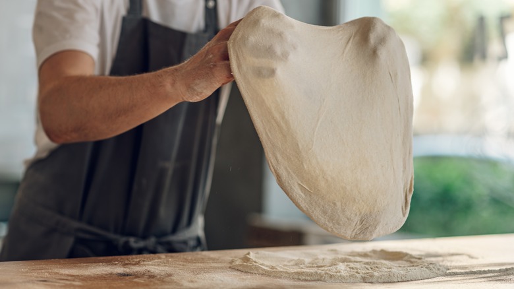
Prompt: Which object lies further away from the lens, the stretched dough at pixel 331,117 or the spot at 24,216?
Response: the spot at 24,216

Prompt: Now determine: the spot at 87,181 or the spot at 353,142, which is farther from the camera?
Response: the spot at 87,181

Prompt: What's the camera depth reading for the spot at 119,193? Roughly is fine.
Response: 1.7 metres

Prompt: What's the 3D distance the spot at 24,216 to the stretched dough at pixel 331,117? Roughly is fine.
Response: 0.7 metres

